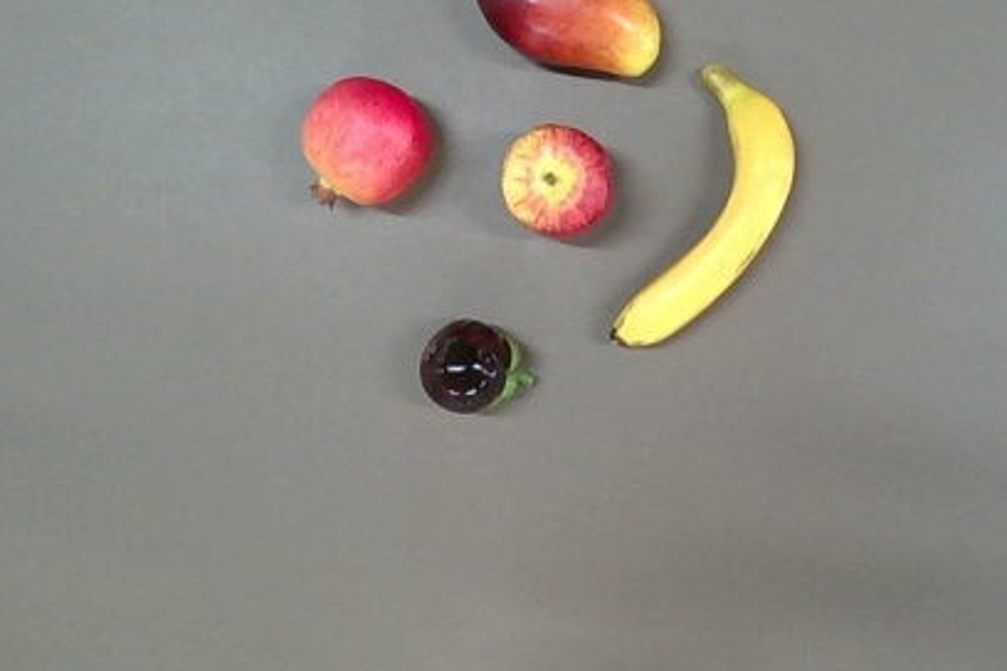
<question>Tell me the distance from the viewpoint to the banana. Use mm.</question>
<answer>approximately 612 mm</answer>
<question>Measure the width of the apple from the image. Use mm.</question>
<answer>approximately 67 mm</answer>
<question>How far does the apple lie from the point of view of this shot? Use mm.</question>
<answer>approximately 585 mm</answer>
